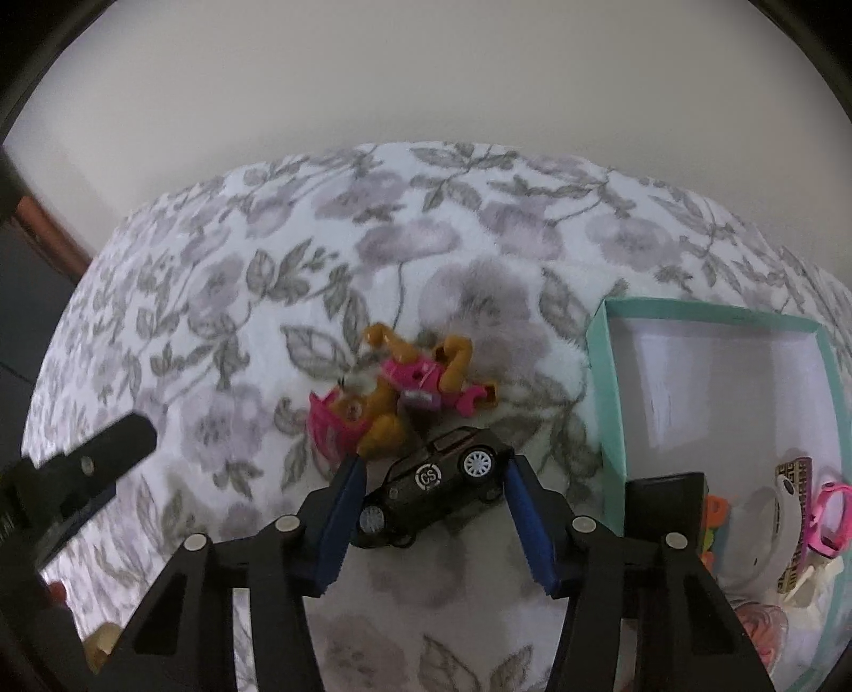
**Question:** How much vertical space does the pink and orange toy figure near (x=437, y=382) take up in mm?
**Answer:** 26 mm

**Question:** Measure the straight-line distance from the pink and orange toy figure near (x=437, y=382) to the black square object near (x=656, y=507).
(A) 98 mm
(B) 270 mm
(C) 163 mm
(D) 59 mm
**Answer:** (A)

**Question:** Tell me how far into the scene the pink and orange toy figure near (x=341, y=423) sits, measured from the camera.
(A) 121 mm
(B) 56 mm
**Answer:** (A)

